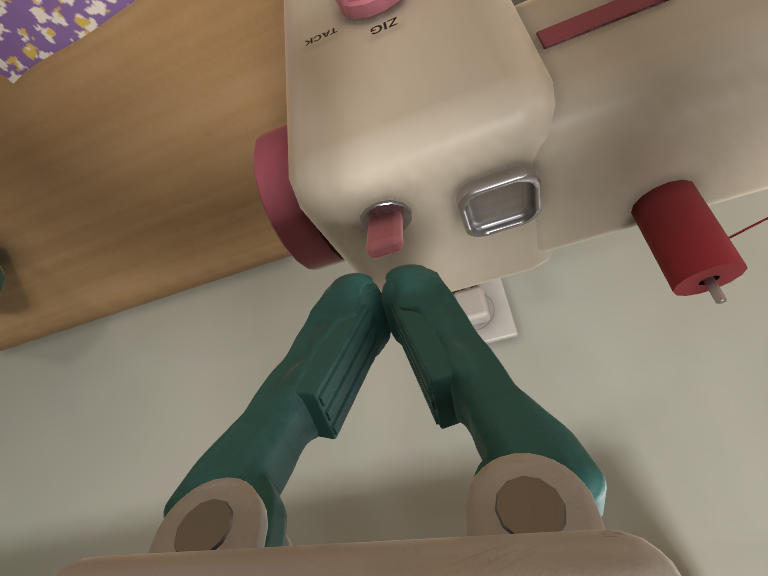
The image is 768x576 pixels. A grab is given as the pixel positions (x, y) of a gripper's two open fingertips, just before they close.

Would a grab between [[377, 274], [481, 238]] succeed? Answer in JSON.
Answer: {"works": false, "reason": "misses"}

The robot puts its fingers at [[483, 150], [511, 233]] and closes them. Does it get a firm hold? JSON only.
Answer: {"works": true}

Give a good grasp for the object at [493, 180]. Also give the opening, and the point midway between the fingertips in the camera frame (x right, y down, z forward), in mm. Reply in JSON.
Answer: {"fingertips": [[432, 219], [567, 175]], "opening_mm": 55, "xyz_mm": [46, -36, 172]}

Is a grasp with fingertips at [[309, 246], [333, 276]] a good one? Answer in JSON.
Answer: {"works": false, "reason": "misses"}

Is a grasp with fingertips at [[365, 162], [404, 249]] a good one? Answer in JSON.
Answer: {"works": true}

